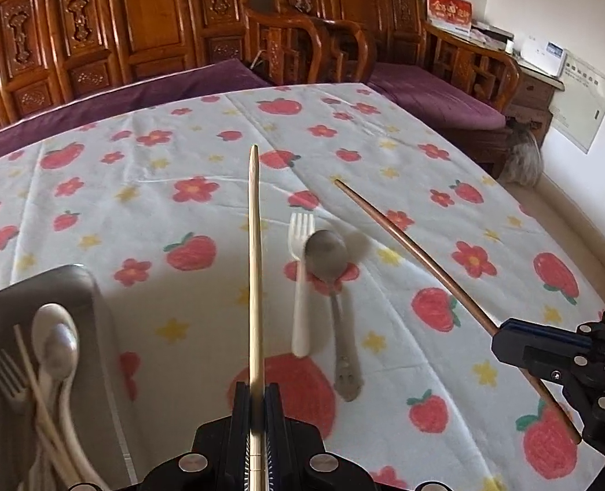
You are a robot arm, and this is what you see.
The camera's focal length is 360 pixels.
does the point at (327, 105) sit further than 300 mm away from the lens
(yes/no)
Yes.
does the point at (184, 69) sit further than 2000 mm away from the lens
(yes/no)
No.
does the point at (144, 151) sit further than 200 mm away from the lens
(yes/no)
Yes.
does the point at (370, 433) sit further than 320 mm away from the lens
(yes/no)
No.
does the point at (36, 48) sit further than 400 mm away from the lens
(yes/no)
Yes.
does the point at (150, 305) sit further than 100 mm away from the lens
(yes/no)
Yes.
